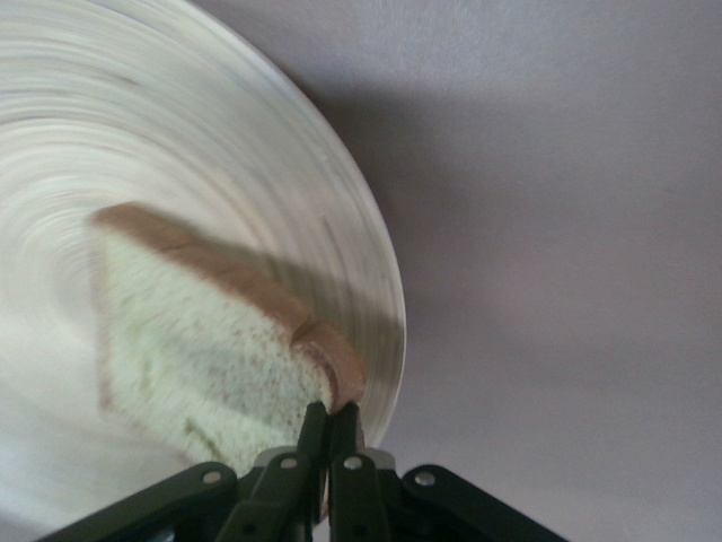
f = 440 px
Q: The point at (x=36, y=285) — depth? Use inches. Just the number.
A: 9
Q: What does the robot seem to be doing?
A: Picking up or placing a slice of bread
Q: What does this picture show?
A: A black gripper reaches toward a slice of white bread with a brown crust, which lies on a round, pale plate with a swirled pattern on a plain grey surface.
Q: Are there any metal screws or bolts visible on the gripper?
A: Yes, there are.
Q: 10 in — is the plate seen at (x=226, y=147) closer than that to the camera? Write 1 for yes and 0 for no.
A: 1
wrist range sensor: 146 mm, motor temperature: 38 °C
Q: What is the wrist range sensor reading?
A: 146 mm
